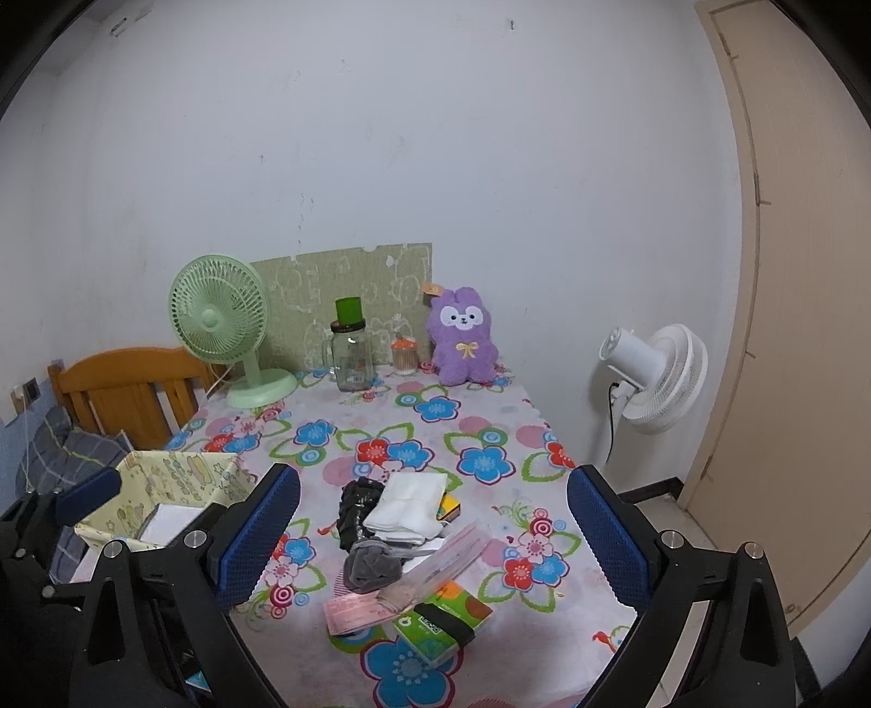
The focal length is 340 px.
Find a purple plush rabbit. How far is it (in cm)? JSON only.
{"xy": [458, 325], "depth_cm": 68.7}
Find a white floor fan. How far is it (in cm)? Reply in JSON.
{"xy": [663, 372], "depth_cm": 65.3}
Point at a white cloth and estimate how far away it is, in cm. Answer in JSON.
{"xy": [403, 517], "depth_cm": 30.5}
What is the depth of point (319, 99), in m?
0.54
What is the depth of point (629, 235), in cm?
72.6
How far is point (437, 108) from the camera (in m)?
0.58
